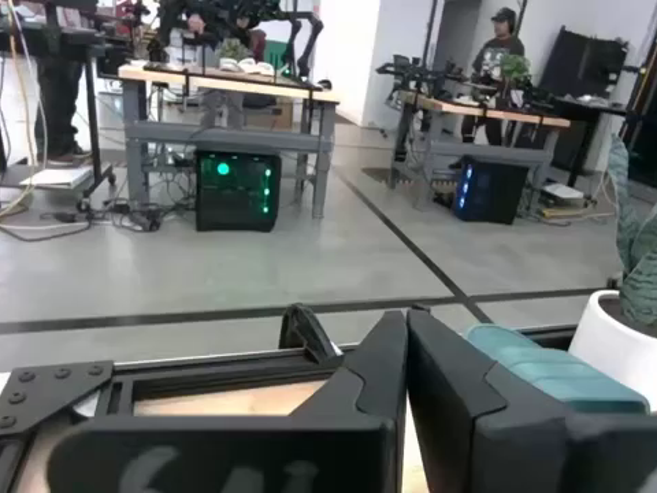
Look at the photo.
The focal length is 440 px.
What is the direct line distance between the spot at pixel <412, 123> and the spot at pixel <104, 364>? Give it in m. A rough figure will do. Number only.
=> 3.5
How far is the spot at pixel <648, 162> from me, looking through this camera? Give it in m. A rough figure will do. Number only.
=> 4.7
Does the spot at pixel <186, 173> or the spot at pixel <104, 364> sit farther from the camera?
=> spot at pixel <186, 173>
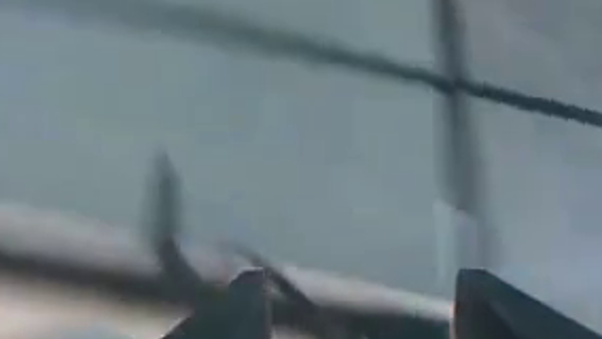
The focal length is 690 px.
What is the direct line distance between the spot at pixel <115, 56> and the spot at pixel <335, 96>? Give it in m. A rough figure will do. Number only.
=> 0.6
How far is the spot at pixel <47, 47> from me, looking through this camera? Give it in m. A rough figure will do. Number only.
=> 1.7
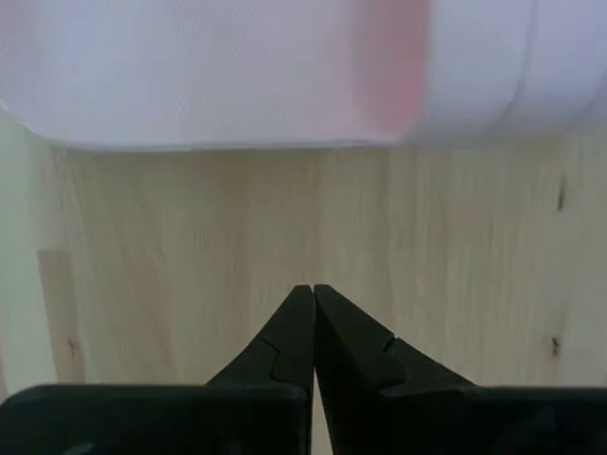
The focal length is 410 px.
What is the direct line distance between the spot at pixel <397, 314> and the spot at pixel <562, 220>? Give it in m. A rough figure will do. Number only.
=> 0.1
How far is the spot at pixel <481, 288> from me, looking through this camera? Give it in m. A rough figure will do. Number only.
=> 0.2
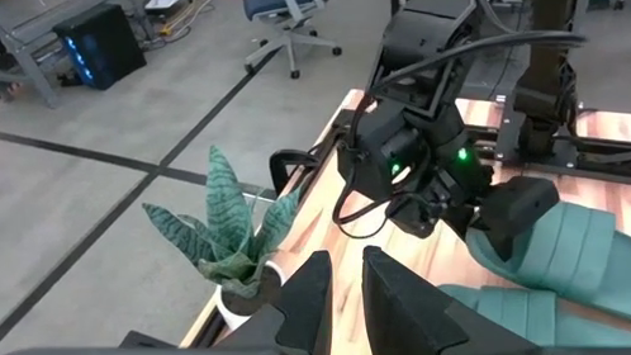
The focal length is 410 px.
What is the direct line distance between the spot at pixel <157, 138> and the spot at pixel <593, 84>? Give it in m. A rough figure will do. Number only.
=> 2.5
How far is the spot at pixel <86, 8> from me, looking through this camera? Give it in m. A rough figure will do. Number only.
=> 3.1
